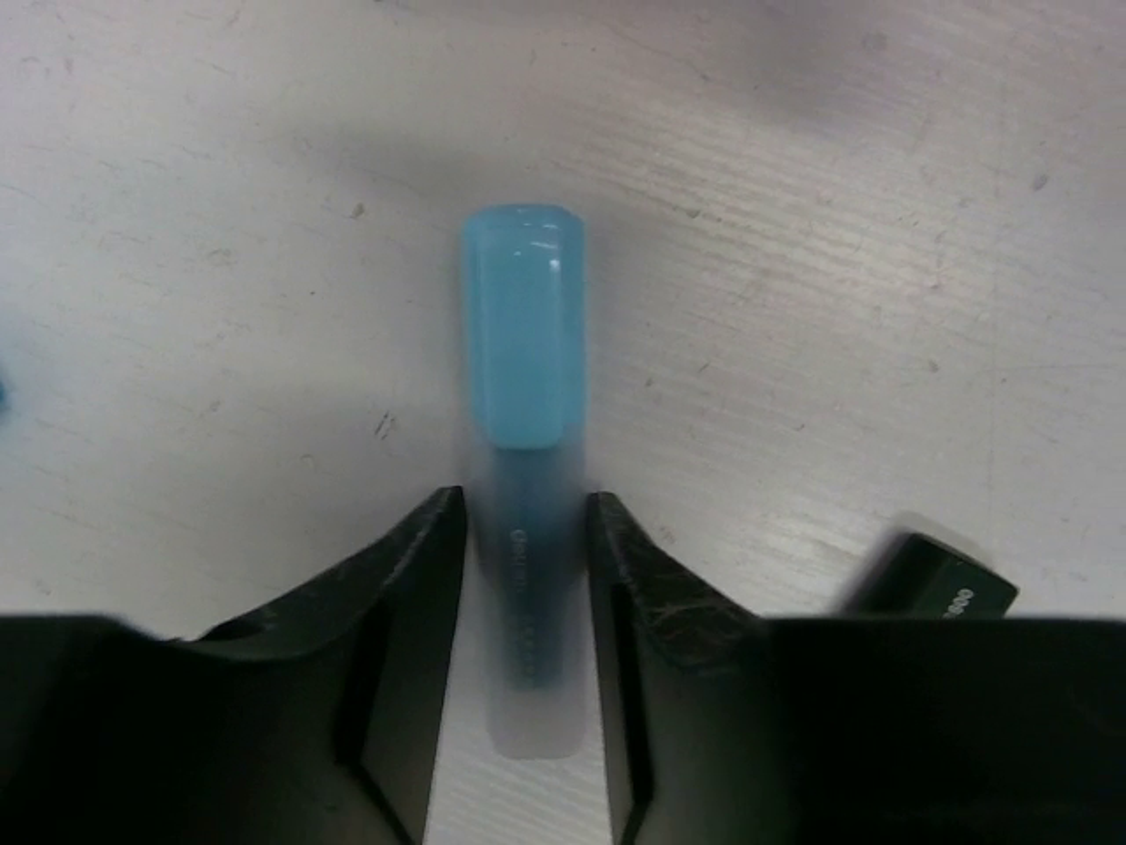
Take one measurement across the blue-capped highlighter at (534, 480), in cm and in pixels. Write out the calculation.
Actual span: about 2.3 cm
Opposite edges: (473, 481), (582, 480)
Span in the image = sqrt((582 - 473)^2 + (481 - 480)^2) = 109 px
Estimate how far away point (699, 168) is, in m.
0.13
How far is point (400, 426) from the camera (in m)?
0.15
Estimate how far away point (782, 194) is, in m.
0.13
